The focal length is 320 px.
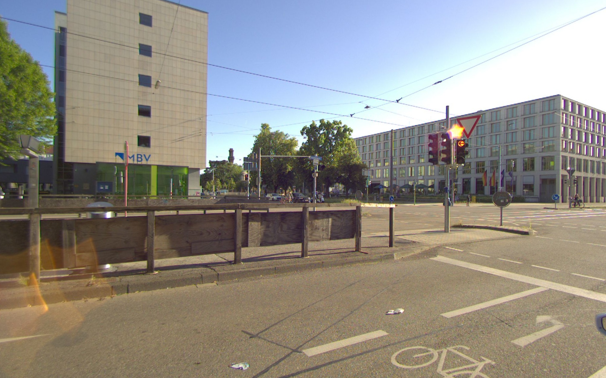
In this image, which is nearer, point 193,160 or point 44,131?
point 44,131

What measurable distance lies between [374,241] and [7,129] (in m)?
28.5

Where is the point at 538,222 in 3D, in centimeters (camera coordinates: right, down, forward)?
(1100, 153, 1482)

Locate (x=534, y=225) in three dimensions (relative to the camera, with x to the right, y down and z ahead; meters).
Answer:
(9.91, 1.52, 13.61)

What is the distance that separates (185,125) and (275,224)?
35.4 meters

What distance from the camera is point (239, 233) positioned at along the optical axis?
5.75 m

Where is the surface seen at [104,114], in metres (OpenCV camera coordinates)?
(-21.17, -7.68, 33.83)

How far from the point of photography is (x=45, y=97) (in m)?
28.4

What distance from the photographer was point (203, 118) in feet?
128

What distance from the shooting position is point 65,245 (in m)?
4.49

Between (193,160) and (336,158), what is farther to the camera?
(336,158)

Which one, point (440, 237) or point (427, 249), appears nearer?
point (427, 249)

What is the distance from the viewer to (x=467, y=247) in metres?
8.35

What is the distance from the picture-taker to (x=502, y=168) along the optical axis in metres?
79.2

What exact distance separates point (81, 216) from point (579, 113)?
101 metres

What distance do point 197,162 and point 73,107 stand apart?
43.5 feet

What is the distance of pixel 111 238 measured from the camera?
4814mm

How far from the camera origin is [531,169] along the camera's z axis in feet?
242

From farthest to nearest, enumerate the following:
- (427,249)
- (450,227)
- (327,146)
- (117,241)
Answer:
(327,146)
(450,227)
(427,249)
(117,241)

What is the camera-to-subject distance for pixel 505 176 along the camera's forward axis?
7862 cm

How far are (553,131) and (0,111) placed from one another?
90.7m

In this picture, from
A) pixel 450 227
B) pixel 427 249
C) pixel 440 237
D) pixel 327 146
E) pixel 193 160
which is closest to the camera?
pixel 427 249

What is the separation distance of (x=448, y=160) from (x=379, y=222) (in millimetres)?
4798
